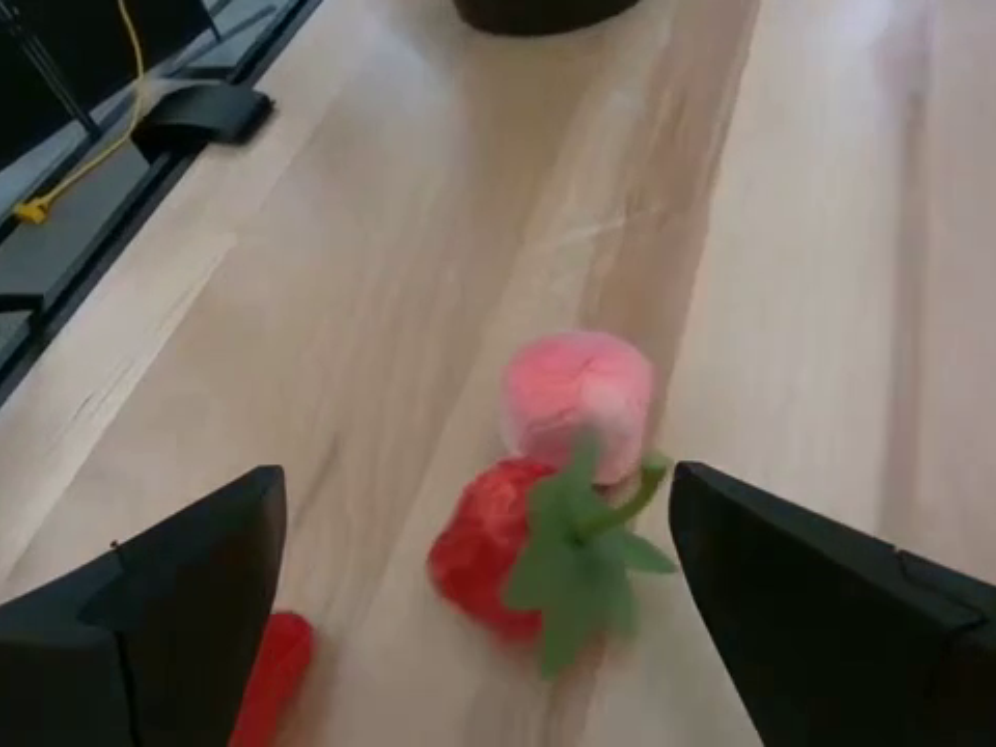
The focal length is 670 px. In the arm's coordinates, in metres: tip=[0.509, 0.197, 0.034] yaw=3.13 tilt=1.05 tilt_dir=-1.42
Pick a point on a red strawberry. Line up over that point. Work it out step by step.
Red strawberry: pixel (523, 548)
Where the gripper would land: (485, 514)
Offset right in the image: about 0.006 m
Offset up in the image: about -0.007 m
Image right, in the arm's axes = (cos(yaw), sin(yaw)) = (cos(3.13), sin(3.13)) = (-1.000, 0.012)
Image up, in the arm's axes = (-sin(yaw), cos(yaw)) = (-0.012, -1.000)
Move = offset right * image right + offset up * image up = 0.006 * (-1.000, 0.012) + (-0.007) * (-0.012, -1.000) = (-0.006, 0.007) m
New position = tip + move = (0.509, 0.197) + (-0.006, 0.007) = (0.503, 0.204) m
Distance to move = sqrt((-0.006)^2 + 0.007^2) = 0.009 m
Lined up before moving (within 0.02 m)? 0.009 < 0.02, so yes
